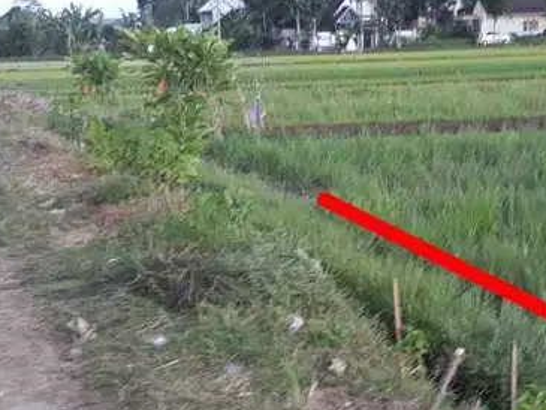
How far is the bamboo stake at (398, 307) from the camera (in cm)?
558.2
